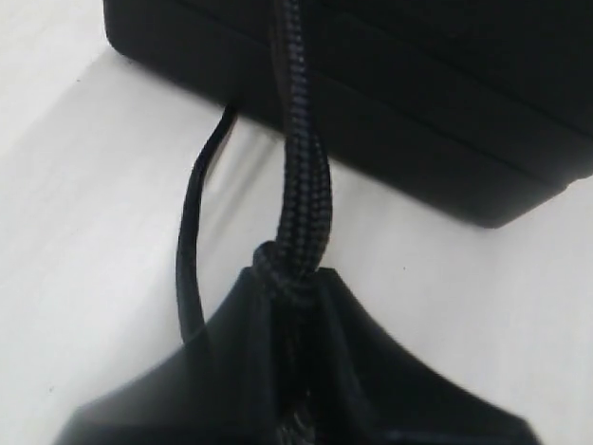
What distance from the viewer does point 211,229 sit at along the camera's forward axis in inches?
11.12

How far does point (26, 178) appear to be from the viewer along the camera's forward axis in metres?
0.271

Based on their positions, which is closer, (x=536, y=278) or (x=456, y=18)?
(x=456, y=18)

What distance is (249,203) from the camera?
293mm

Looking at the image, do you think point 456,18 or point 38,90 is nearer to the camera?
point 456,18

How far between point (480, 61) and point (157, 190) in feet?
0.625

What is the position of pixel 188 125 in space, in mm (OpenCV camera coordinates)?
(-70, -63, 300)

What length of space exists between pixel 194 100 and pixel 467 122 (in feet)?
0.565

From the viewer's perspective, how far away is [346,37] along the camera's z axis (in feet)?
0.696

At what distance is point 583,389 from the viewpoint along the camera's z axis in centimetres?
28.7

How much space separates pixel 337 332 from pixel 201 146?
0.232 metres

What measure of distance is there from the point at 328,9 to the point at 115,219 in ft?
0.546

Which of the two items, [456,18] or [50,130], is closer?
[456,18]

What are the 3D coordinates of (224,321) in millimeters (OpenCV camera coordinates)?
(-14, 19, 93)

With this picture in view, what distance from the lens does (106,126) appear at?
11.42 inches

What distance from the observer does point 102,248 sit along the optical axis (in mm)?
267

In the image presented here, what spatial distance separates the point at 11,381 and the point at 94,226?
3.43 inches

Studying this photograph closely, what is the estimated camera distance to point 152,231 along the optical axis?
0.900 feet

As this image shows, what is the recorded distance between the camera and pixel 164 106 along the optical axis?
0.302m

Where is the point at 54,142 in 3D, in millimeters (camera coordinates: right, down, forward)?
(-145, -48, 281)

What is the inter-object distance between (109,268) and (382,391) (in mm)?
231
